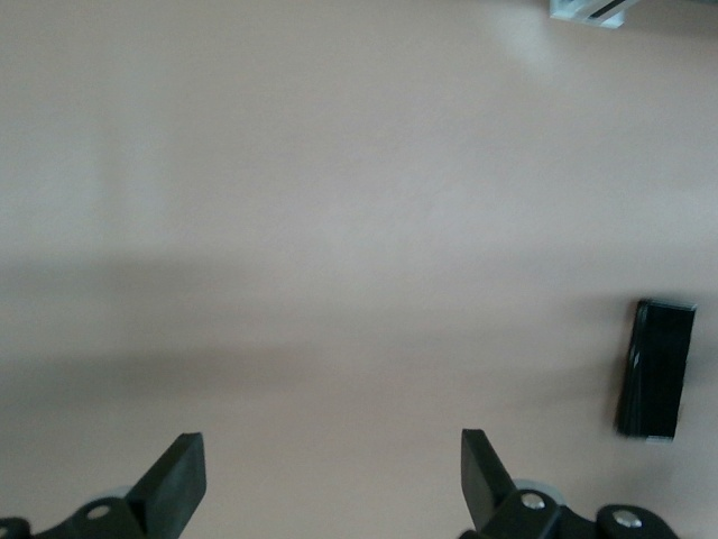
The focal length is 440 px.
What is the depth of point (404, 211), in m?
0.399
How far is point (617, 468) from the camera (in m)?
0.488
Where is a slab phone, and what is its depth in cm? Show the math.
Location: (655, 368)
Opposite edges: (643, 438), (666, 301)
Apparent size = sqrt((666 - 643)^2 + (438 - 301)^2) = 139 px
True size: about 15.5 cm
Distance from the camera = focal length * true size / apparent size = 440 * 15.5 / 139 = 49.1 cm
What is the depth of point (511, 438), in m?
0.448
